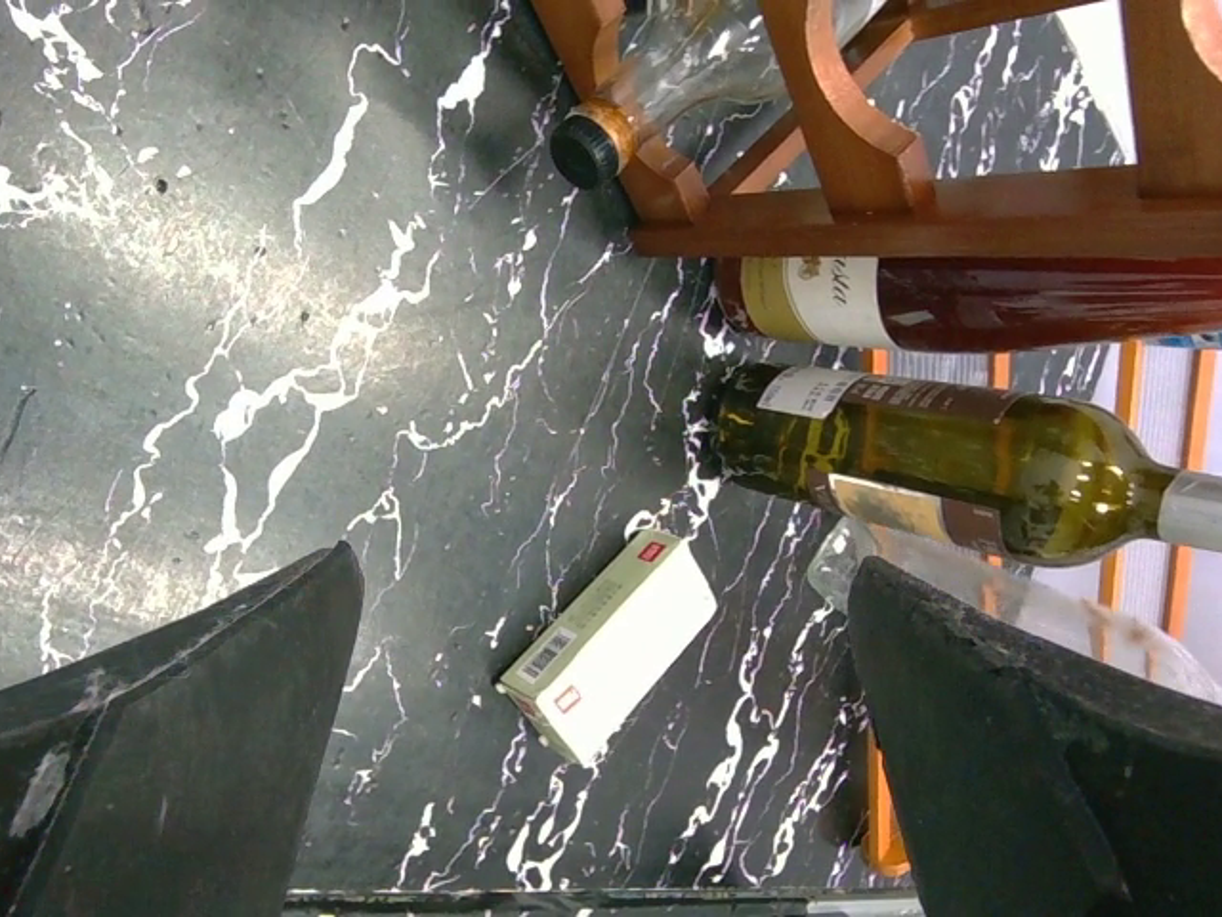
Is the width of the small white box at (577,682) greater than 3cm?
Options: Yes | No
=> Yes
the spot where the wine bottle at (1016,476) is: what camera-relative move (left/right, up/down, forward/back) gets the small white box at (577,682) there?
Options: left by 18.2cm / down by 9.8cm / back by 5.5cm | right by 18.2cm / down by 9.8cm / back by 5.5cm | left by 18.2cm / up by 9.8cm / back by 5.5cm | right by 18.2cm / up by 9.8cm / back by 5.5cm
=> right by 18.2cm / up by 9.8cm / back by 5.5cm
